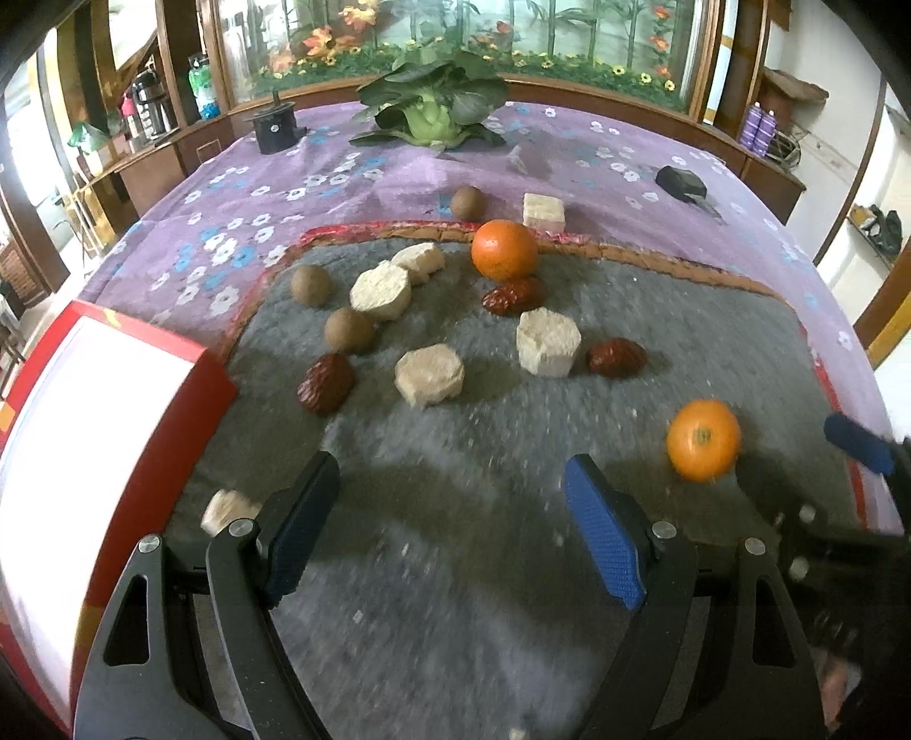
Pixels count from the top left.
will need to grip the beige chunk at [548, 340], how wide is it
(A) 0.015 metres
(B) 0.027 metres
B
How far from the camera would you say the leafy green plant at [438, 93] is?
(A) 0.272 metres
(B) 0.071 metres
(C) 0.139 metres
A
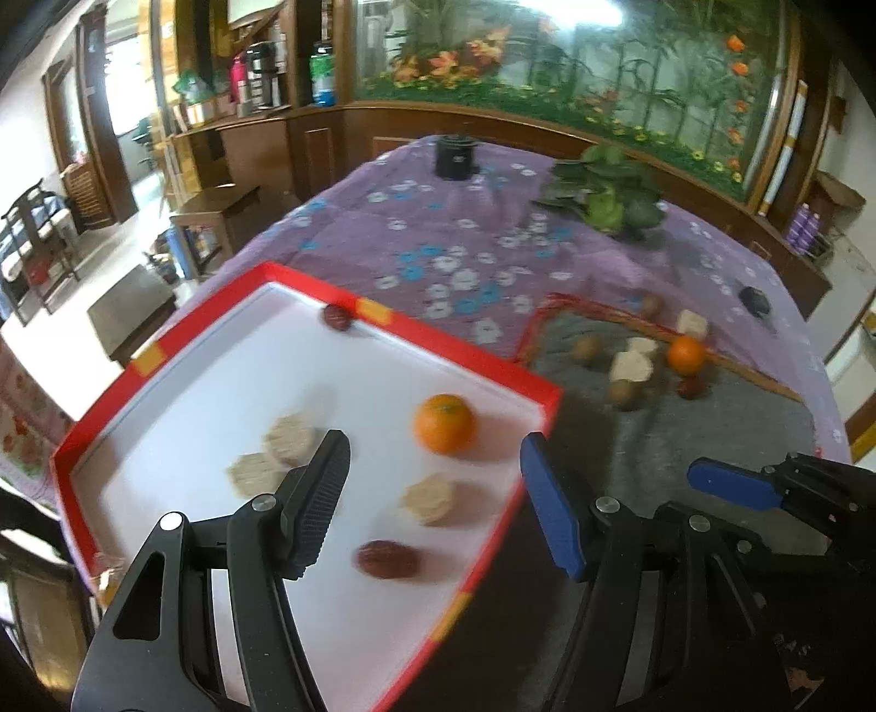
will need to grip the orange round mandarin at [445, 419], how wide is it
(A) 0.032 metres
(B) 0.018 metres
A
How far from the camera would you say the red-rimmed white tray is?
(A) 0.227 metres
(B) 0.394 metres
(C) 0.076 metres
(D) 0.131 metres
A
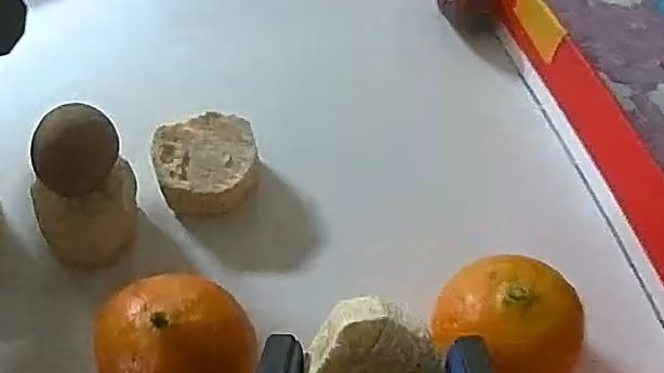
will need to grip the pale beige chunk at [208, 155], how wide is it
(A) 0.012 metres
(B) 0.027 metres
B
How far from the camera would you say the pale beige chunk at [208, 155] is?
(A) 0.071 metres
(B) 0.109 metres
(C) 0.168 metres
C
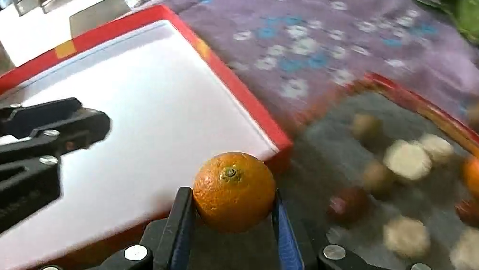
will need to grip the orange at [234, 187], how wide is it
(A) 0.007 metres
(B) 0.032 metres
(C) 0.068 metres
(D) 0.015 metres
B
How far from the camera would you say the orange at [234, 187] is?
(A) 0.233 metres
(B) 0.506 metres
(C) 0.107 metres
C
